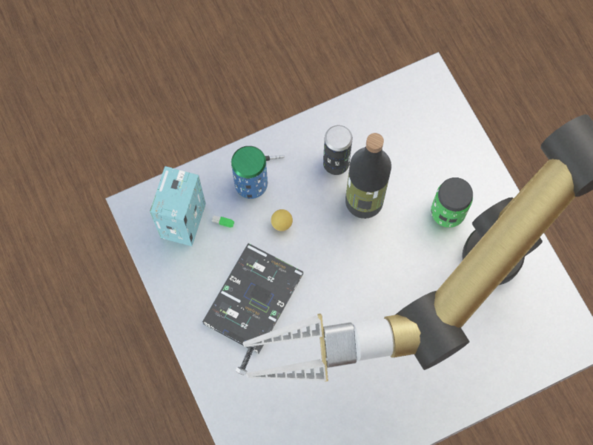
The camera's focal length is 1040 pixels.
In the depth comparison of the spot at pixel [249, 344] and the can @ [250, 171], the closer one is the spot at pixel [249, 344].
Looking at the bolt @ [245, 361] and the box @ [178, 206], the one further back is the box.
From the lens, the spot at pixel [125, 440] is about 2.67m away.
From where the picture was taken, the spot at pixel [266, 296] is about 1.97m away.
In camera coordinates, the spot at pixel [526, 420] has a depth of 2.69m.
In this image, the depth of the spot at pixel [571, 138] is roughly 1.59m.
The range from the camera to the spot at pixel [235, 187] is 2.04m.
